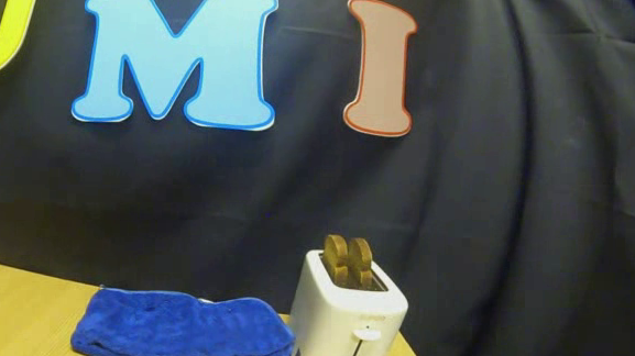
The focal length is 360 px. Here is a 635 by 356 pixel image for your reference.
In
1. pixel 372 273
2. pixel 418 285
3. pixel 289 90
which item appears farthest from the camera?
pixel 418 285

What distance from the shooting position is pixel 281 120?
55.4cm

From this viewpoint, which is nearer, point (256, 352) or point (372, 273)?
point (256, 352)

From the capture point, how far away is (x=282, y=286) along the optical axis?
0.580m

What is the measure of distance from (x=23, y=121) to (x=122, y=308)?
41.6cm

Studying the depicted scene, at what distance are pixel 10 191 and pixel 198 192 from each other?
0.358 meters

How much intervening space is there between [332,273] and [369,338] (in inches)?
4.51

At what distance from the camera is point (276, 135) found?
554mm

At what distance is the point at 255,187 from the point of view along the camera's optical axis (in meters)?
0.551

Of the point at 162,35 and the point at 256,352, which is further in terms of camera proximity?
the point at 162,35

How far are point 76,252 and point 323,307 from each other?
17.23 inches

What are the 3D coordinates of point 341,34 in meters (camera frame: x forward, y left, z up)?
(0.580, -0.065, 0.283)

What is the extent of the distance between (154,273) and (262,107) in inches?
14.33

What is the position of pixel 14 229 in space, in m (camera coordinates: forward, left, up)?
(0.455, 0.539, -0.095)

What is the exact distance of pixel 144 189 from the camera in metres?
0.509

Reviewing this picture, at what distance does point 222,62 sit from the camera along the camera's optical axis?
526 mm

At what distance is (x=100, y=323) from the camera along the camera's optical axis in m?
0.371

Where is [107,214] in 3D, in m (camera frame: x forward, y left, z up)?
(0.498, 0.342, -0.065)

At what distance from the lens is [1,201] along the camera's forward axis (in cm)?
44.4

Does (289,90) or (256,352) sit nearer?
(256,352)

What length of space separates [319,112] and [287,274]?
0.309 meters

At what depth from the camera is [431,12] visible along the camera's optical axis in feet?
2.080

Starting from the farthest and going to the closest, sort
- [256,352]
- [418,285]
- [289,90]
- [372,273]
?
[418,285], [289,90], [372,273], [256,352]
